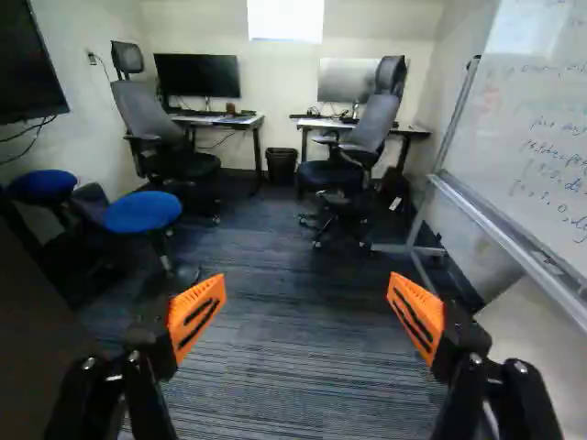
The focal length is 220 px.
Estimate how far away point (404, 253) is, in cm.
170.3
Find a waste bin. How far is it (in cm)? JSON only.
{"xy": [282, 159], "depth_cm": 251.0}
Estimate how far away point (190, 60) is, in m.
2.076
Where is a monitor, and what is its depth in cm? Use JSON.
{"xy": [186, 75], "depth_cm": 215.7}
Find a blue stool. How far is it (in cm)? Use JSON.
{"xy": [48, 188], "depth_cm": 121.2}
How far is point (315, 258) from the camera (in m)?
1.619
